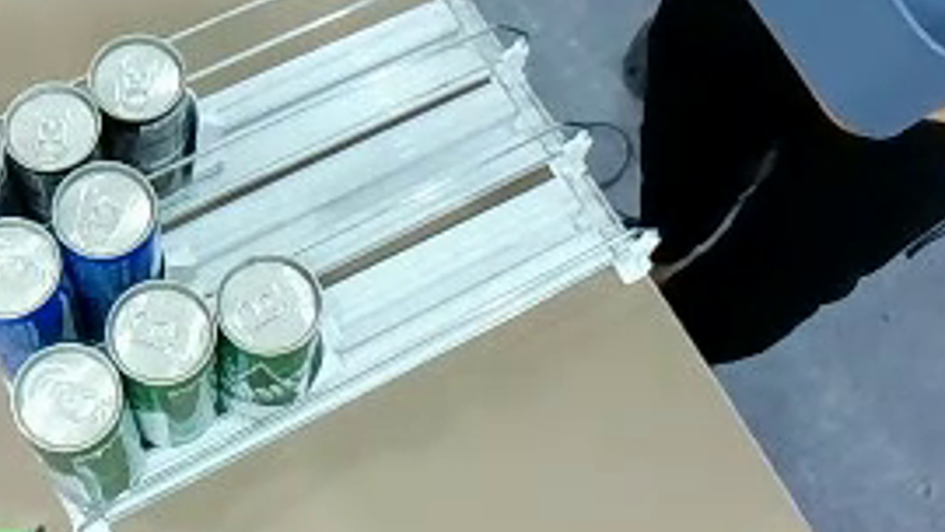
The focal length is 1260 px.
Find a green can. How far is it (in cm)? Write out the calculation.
Position in the image: (267, 306)
Edges: (218, 334), (320, 334)
Apparent size = 320 - 218 = 102 px
Physical size ≈ 4.8 cm
Distance from the camera = focal length · physical size / apparent size = 1260 · 4.8 / 102 = 59.3 cm
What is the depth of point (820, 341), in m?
1.769
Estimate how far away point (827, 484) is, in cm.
168.1
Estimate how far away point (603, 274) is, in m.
0.768
